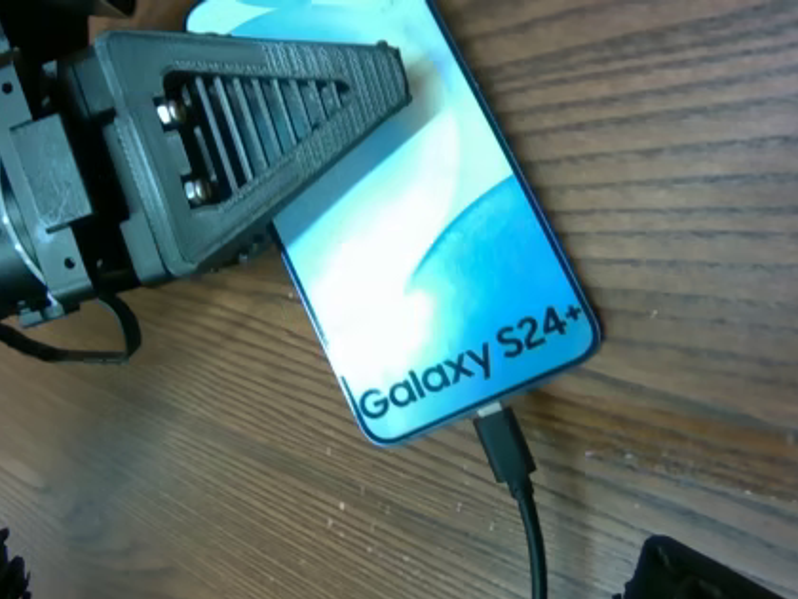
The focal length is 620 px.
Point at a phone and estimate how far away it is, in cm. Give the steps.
Position in the image: (449, 310)
Edge pixels: (277, 235), (501, 134)
Apparent size = √((501 - 277)² + (235 - 134)²) = 246 px
Actual size ≈ 8.0 cm
Depth = focal length × actual size / apparent size = 620 × 8.0 / 246 = 20.2 cm
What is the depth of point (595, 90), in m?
0.172
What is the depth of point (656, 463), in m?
0.174
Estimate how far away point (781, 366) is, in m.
0.153
